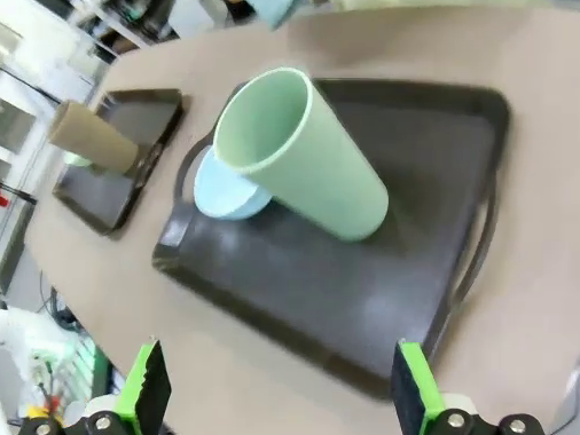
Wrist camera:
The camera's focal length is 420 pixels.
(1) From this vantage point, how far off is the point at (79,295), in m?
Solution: 0.665 metres
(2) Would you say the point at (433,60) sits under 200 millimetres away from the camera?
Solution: No
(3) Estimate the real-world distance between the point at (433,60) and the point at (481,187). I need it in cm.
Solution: 16.6 centimetres
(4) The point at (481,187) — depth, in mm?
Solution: 335 millimetres
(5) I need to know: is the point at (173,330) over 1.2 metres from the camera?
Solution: No
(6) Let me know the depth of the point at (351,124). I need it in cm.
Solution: 45.0 centimetres
